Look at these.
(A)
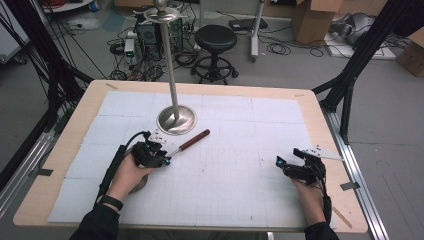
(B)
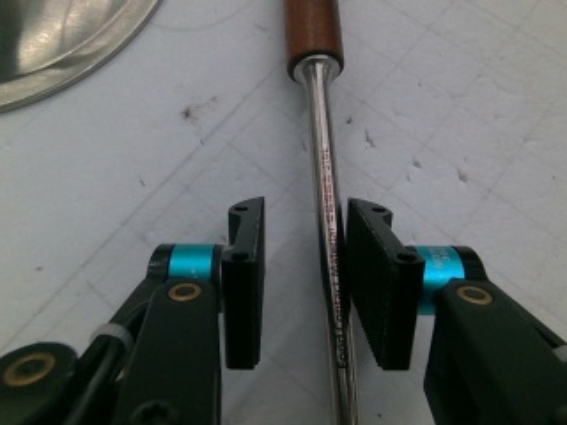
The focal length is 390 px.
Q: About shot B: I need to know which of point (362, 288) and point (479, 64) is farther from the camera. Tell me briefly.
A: point (479, 64)
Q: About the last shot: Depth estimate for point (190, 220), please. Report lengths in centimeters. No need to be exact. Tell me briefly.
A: Estimated at 12 cm.
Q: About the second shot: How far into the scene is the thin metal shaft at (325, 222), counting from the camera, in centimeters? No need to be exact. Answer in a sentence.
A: That's 9 cm.
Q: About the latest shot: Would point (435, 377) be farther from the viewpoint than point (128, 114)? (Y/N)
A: N.
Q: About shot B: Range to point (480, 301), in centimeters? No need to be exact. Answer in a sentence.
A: It's about 7 cm away.
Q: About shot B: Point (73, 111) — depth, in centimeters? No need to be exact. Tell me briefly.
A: Roughly 13 cm.
